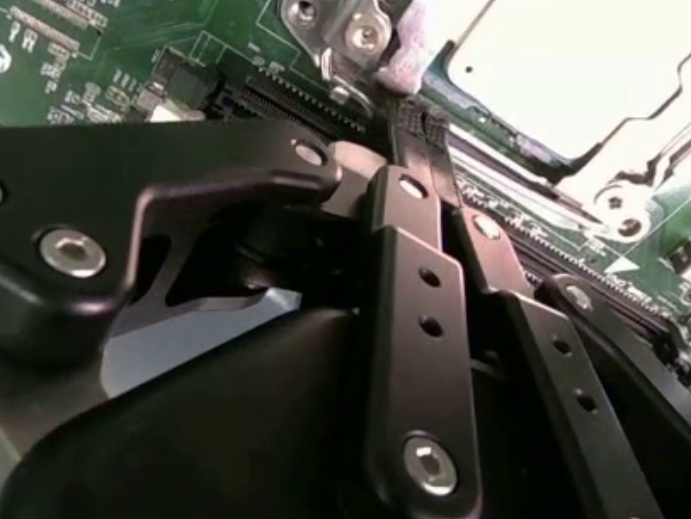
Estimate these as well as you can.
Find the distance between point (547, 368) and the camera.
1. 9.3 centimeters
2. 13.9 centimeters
1

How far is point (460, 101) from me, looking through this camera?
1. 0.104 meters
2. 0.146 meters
2

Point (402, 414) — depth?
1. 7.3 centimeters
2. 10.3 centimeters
1

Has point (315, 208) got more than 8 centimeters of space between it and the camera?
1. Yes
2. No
1

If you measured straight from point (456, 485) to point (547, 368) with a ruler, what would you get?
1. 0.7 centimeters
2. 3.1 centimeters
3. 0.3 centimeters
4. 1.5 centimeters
2

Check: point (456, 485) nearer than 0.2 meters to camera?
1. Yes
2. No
1

